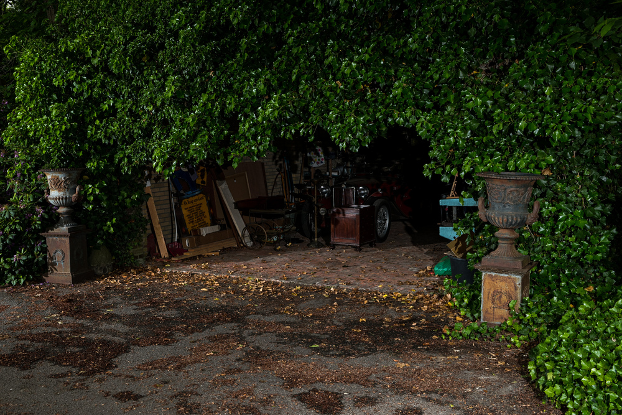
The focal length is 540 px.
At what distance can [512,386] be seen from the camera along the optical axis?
415 cm

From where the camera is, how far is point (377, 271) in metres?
8.29

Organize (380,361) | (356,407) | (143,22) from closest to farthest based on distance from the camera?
1. (356,407)
2. (380,361)
3. (143,22)

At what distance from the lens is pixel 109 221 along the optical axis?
26.9ft

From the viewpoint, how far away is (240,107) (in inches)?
265

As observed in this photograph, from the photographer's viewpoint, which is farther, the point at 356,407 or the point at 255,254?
the point at 255,254

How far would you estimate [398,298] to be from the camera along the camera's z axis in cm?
677

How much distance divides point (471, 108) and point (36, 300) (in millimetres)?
5773

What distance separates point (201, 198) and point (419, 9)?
6.00 m

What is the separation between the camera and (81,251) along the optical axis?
26.1 ft

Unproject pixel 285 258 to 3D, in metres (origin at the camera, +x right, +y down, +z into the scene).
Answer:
(-0.45, 0.89, 9.48)

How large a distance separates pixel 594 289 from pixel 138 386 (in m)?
4.33

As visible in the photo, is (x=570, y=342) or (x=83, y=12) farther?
(x=83, y=12)

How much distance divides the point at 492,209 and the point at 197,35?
13.4 ft

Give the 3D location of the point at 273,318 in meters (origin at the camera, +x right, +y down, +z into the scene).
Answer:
(-0.42, 1.24, 6.06)

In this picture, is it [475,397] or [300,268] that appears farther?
[300,268]

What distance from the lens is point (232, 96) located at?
6.71 m

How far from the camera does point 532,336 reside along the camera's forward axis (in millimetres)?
4988

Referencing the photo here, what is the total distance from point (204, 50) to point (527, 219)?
4.23 m

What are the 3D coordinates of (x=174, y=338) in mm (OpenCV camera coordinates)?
(-1370, 1311, 5465)

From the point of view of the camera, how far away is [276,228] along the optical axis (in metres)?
10.6

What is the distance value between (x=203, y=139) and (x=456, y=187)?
6.05 m

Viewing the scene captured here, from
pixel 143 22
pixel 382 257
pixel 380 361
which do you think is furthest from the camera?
pixel 382 257
